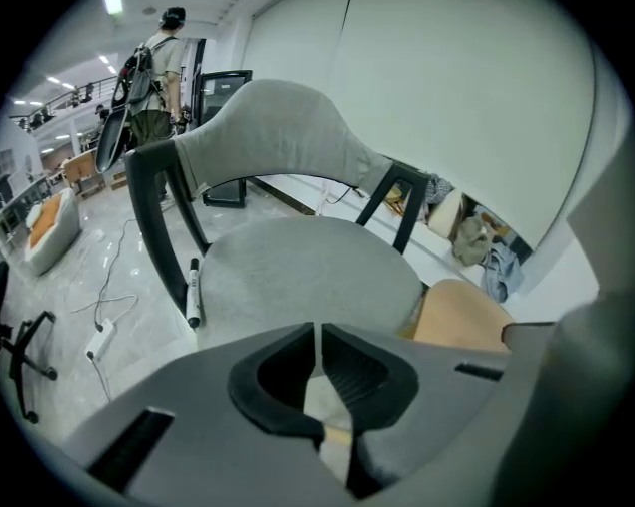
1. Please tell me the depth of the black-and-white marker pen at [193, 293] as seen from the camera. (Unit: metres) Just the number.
0.171
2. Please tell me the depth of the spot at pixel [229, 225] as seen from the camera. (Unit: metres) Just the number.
1.025
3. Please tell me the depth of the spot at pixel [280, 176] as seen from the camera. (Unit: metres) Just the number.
1.296
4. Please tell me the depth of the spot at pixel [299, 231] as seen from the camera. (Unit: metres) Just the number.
0.348
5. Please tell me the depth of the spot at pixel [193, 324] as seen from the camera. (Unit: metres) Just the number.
0.140
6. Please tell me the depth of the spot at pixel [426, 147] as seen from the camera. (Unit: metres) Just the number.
0.648
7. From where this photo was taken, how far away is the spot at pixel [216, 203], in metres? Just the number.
1.150
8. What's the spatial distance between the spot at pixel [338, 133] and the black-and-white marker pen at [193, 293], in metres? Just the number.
0.498
